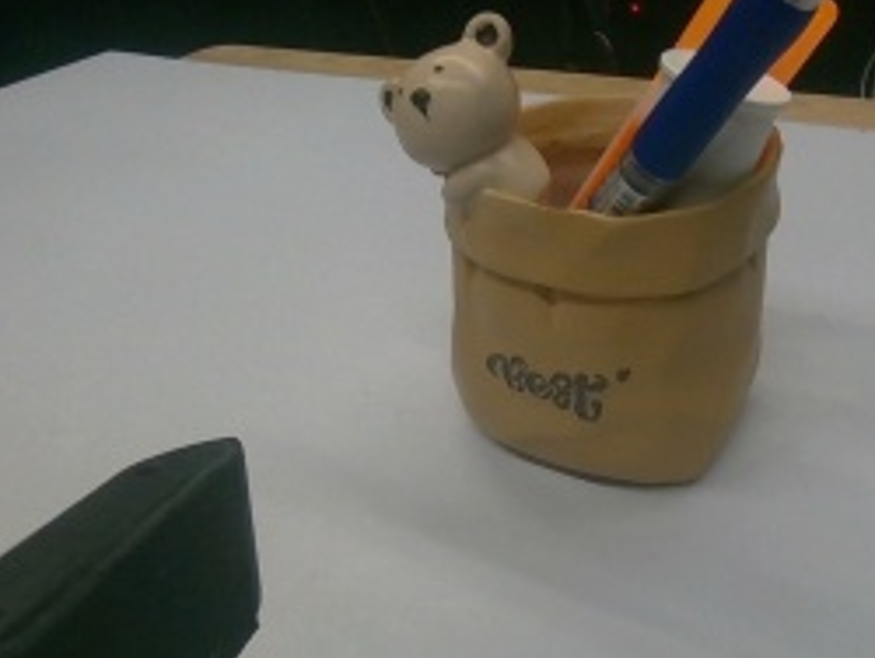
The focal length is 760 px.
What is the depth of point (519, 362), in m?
0.18
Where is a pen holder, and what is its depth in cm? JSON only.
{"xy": [607, 302], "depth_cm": 16.1}
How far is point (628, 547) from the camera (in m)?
0.18
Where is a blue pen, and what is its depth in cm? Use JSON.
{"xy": [670, 138], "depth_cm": 13.6}
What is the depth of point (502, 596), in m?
0.17
